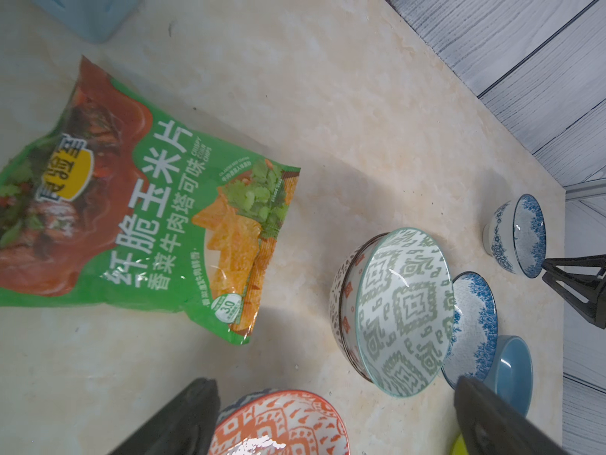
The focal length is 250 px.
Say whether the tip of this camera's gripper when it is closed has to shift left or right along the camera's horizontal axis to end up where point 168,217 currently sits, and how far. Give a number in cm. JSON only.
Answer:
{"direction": "left", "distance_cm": 8.3}

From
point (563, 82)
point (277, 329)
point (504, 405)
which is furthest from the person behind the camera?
point (563, 82)

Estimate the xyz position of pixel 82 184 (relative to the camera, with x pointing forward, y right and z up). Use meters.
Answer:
(0.137, -0.108, 0.019)

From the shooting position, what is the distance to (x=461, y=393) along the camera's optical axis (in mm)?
81

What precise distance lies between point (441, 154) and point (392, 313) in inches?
9.28

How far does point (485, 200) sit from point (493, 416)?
16.83 inches

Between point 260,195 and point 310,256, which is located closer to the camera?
point 260,195

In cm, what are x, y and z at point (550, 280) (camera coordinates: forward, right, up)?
(32.7, 35.3, -7.0)

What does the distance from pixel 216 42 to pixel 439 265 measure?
0.252m

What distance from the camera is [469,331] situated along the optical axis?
26.9cm

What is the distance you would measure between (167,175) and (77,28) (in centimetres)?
10.1

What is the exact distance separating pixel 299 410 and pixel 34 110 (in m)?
0.239

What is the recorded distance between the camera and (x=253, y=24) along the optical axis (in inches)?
9.09

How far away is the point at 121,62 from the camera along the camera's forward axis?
0.183m

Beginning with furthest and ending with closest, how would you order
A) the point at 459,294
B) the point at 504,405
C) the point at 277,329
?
1. the point at 459,294
2. the point at 277,329
3. the point at 504,405

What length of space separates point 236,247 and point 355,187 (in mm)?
150

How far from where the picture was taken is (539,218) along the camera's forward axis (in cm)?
37.5

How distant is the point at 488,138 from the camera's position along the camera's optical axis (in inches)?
16.46

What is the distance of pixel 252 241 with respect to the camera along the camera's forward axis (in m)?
0.180

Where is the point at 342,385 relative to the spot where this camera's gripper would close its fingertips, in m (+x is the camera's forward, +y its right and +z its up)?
(0.145, 0.030, -0.088)

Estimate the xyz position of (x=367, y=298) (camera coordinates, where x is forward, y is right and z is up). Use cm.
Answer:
(22.5, 5.9, -6.1)

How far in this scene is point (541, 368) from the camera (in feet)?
1.518

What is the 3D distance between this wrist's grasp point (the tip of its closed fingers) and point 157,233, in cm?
11.4

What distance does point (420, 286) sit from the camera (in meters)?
0.229

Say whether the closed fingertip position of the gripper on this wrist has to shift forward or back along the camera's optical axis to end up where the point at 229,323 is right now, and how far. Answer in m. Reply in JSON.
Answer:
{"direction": "forward", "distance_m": 0.077}

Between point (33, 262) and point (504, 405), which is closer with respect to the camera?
point (504, 405)

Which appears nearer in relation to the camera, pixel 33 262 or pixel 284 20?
pixel 33 262
